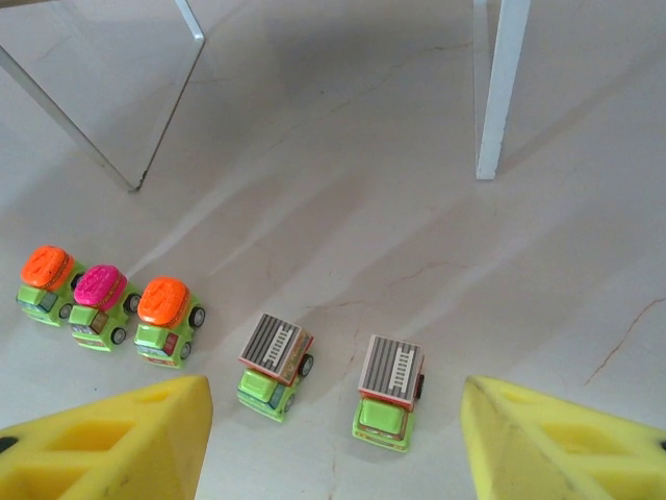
<question>If this image loads line by line from the bottom up, which of the grey-striped roof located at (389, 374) or the car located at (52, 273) appears on screen first?</question>
<answer>the grey-striped roof</answer>
<question>In a mirror-image copy of this photo, is the grey-striped roof to the left or right of the car?</question>
<answer>left</answer>
<question>Pushing a blind up over this picture from the bottom, which disappears first: the car or the grey-striped roof?</question>
<answer>the grey-striped roof</answer>
<question>Should a stitched panorama frame go on the left or right edge to reveal more space on the side of the gripper opposite the car?</question>
<answer>right</answer>
